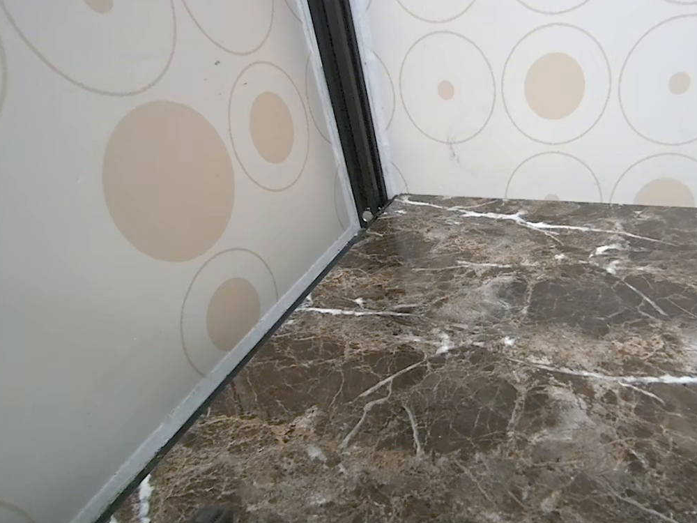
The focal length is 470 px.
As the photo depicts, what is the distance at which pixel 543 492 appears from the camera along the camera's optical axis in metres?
0.206

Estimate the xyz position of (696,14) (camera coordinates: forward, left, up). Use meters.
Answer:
(0.335, -0.288, 0.194)

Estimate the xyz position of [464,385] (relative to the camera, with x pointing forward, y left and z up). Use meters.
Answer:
(0.273, -0.071, -0.070)

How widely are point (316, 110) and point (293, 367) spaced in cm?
27.4

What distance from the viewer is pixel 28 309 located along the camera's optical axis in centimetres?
30.4

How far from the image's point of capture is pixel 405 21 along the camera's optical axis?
465 mm

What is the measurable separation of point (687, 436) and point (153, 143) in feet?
1.212

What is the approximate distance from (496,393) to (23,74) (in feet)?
0.983

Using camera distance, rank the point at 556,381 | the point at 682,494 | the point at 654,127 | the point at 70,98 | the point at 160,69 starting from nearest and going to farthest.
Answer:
the point at 682,494 → the point at 556,381 → the point at 70,98 → the point at 160,69 → the point at 654,127

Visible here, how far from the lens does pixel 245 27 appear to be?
419 mm

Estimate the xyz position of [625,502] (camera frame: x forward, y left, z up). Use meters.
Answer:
(0.189, -0.126, -0.104)

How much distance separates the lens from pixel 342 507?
235 mm

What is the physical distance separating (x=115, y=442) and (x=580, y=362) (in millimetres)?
306

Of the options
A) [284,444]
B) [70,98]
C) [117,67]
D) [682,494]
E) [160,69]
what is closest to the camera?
[682,494]

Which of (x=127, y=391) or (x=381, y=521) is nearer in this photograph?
(x=381, y=521)

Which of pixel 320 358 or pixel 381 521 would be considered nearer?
pixel 381 521

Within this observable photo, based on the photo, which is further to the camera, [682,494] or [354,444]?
[354,444]

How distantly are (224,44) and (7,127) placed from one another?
16.6cm

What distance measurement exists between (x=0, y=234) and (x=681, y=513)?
35.7 centimetres

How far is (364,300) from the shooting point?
0.371 m

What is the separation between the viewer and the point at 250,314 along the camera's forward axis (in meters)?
0.448

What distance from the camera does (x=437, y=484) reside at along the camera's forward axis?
22.8 cm

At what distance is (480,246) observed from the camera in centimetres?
39.5
